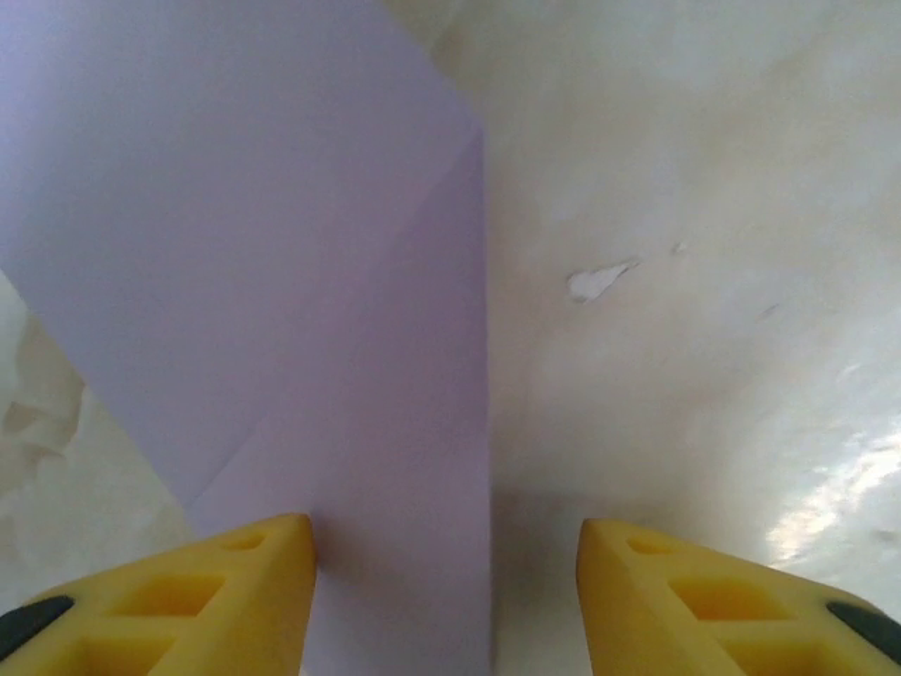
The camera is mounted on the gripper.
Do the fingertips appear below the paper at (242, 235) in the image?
Yes.
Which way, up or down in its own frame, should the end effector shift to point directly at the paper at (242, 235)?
Up.
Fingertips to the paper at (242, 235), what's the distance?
72 mm.
